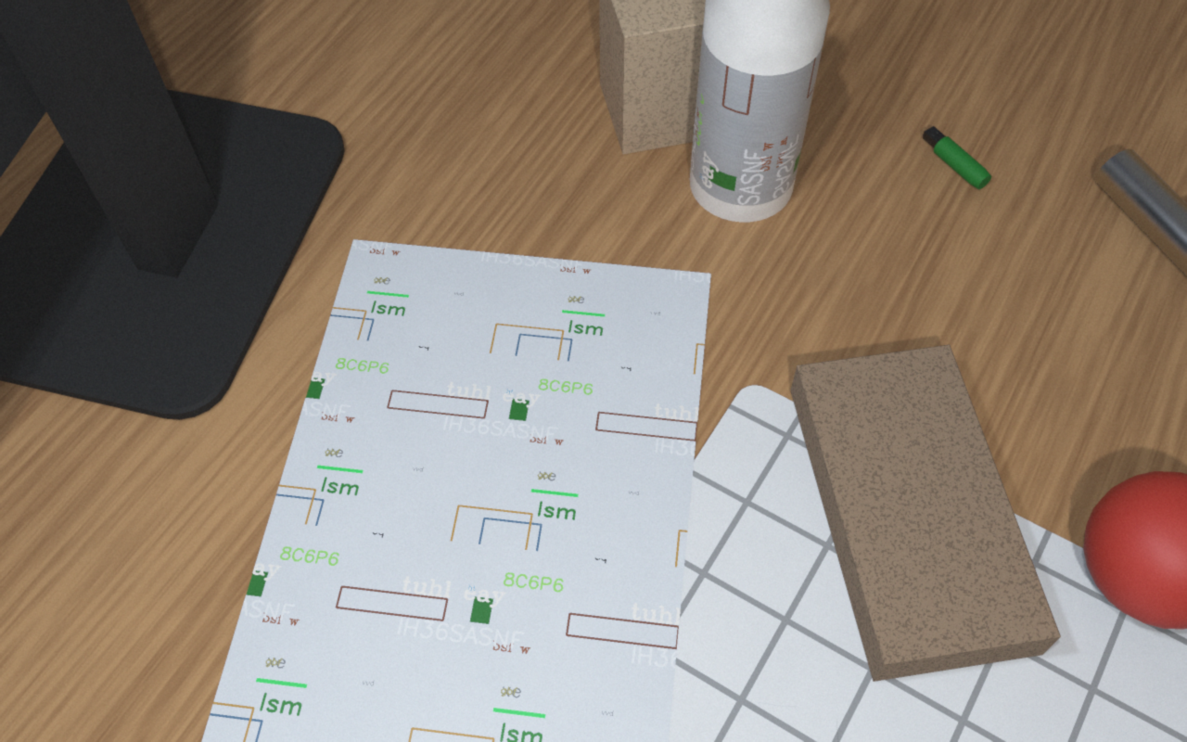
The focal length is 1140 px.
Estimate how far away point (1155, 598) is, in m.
0.50
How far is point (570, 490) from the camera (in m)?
0.58
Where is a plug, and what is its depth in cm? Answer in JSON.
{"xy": [957, 158], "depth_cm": 68.8}
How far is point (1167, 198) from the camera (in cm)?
65.0
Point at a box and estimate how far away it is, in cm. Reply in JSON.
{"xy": [651, 70], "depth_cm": 65.2}
